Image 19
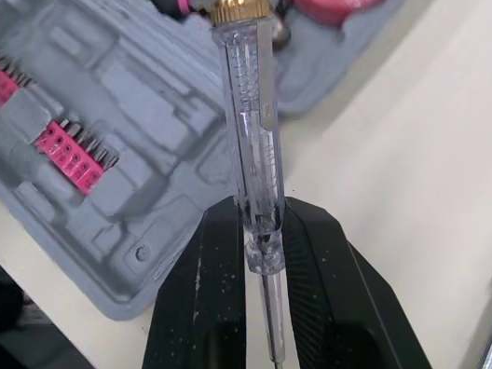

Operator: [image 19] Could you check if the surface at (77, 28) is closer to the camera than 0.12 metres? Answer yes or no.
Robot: No
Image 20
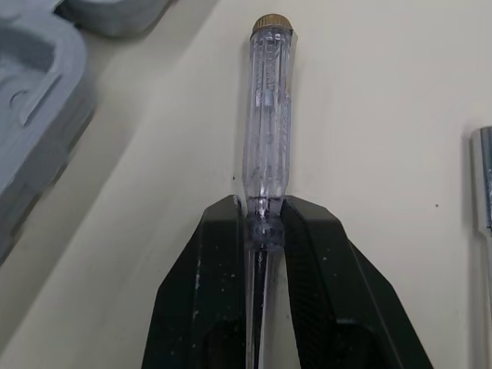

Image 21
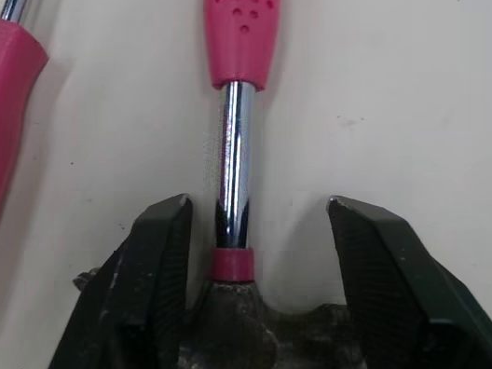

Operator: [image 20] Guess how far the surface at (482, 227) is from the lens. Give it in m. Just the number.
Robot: 0.105
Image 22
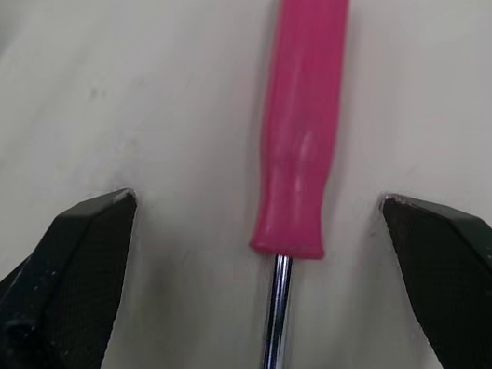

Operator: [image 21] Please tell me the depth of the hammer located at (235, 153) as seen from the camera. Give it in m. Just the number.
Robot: 0.088
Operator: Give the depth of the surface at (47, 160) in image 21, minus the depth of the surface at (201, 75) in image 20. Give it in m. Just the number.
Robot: -0.020
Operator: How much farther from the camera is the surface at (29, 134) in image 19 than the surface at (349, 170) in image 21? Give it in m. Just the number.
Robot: 0.095
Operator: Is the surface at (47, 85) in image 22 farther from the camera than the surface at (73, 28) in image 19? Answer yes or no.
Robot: No
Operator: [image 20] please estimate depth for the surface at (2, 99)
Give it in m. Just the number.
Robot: 0.098
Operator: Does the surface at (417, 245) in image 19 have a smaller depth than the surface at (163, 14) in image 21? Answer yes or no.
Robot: No
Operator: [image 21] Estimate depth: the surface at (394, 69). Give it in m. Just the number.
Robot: 0.107
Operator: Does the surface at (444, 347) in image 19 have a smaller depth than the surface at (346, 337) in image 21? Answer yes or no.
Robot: No
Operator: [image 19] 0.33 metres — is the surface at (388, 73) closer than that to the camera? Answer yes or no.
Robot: Yes
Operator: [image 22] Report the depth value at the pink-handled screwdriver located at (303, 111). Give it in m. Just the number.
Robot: 0.094
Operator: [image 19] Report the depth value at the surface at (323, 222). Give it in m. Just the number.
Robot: 0.079
